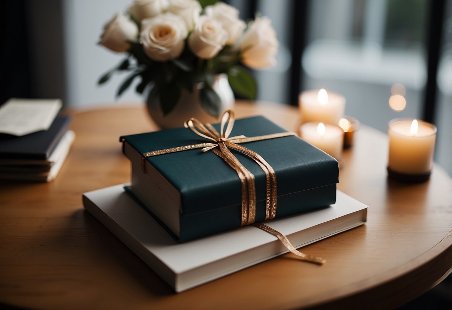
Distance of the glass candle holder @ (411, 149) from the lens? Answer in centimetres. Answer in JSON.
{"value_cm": 91.4}
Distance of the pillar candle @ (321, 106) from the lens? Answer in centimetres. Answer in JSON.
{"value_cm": 105.6}
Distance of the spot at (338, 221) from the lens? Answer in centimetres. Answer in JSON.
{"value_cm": 78.7}
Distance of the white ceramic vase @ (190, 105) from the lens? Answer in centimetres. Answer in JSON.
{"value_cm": 102.5}
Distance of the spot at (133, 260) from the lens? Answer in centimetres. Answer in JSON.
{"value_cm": 73.8}
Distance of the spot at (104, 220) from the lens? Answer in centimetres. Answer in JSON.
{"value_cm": 80.4}
